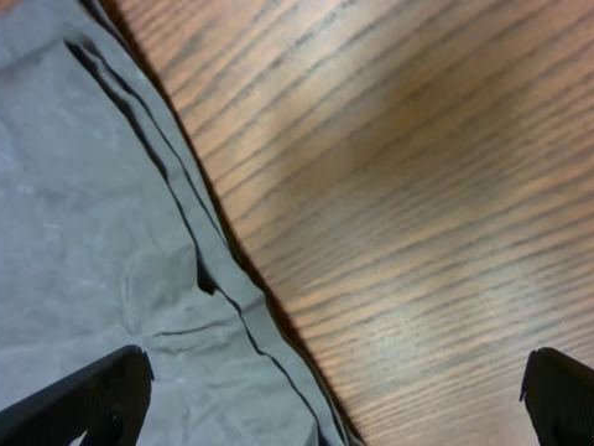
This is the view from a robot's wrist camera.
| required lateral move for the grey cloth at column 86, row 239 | left |
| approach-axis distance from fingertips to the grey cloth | 109 mm |
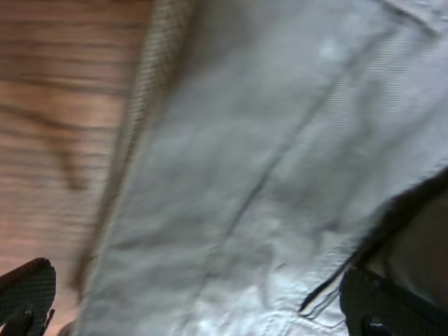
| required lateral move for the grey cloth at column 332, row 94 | right |
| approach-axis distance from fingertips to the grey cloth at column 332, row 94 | 20 mm |
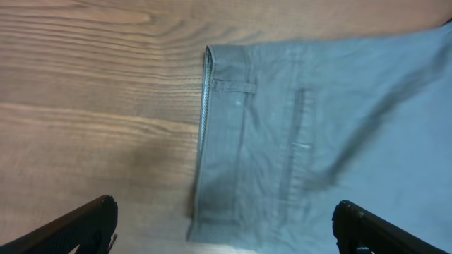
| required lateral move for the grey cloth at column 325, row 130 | right |
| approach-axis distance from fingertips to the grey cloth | 167 mm |
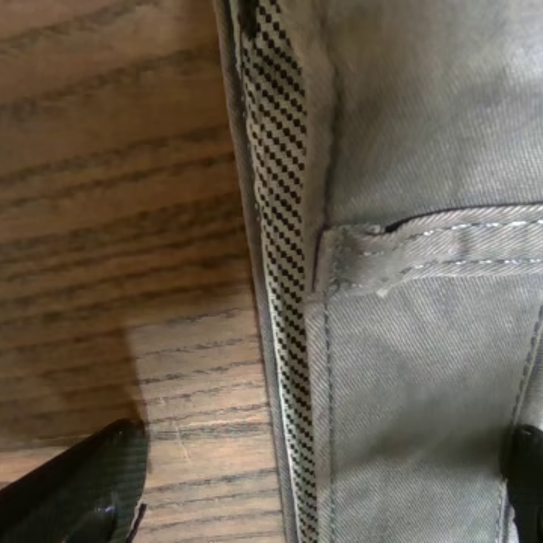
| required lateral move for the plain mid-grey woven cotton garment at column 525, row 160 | right |
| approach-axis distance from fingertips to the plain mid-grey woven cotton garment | 9 mm |
